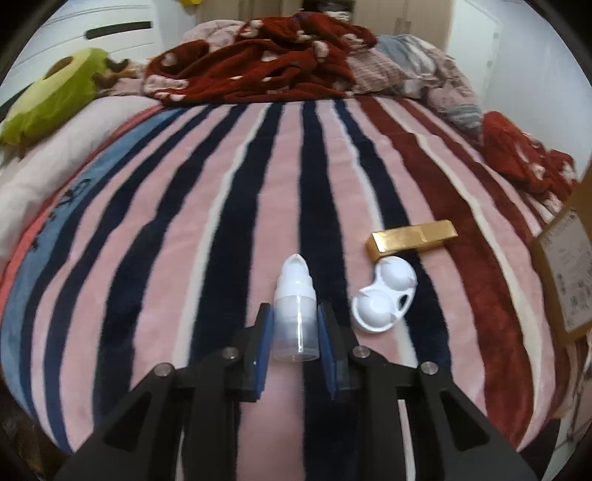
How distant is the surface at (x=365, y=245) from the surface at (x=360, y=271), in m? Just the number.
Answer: 0.025
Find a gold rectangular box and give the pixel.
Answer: (x=413, y=239)
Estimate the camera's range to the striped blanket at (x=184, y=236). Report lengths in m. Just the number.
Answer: 0.168
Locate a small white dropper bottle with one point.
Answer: (x=295, y=307)
